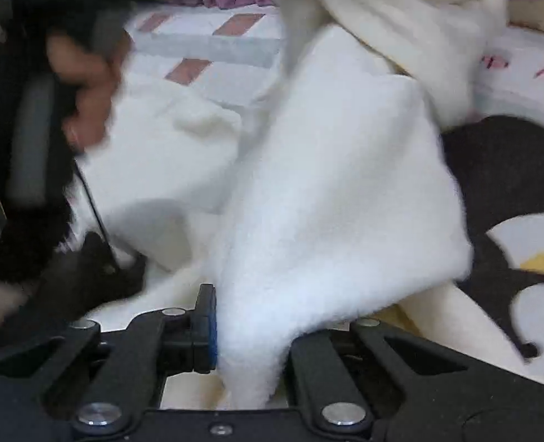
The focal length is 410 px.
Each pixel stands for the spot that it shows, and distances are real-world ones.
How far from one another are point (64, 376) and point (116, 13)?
0.193 meters

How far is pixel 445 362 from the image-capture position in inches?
3.03

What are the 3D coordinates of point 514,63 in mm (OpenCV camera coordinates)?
(265, -162, 372)

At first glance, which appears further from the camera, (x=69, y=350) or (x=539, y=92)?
(x=539, y=92)

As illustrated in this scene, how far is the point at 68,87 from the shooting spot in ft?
0.654

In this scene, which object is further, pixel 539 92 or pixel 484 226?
pixel 539 92

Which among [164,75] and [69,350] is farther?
[164,75]

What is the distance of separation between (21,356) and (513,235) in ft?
0.988

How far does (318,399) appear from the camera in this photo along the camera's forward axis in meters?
0.063

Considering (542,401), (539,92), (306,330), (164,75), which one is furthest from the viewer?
(164,75)

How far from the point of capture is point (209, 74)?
0.544 meters

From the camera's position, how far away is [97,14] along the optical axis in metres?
0.187

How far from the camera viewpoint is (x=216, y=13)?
26.57 inches

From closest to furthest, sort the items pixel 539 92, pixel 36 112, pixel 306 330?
pixel 306 330
pixel 36 112
pixel 539 92

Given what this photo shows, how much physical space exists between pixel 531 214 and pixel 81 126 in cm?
31.5

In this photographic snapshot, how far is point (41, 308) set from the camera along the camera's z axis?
0.321 m

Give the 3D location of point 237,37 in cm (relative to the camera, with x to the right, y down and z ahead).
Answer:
(-4.7, -27.6, 58.9)

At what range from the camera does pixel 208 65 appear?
560 millimetres

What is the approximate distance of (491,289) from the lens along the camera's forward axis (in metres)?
0.255

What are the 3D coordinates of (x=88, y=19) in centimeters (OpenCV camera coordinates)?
(-9.5, -10.7, 18.8)

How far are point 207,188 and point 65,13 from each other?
24.1 cm

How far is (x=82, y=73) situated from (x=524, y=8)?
47.6 centimetres

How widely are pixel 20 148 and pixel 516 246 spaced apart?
32.3cm
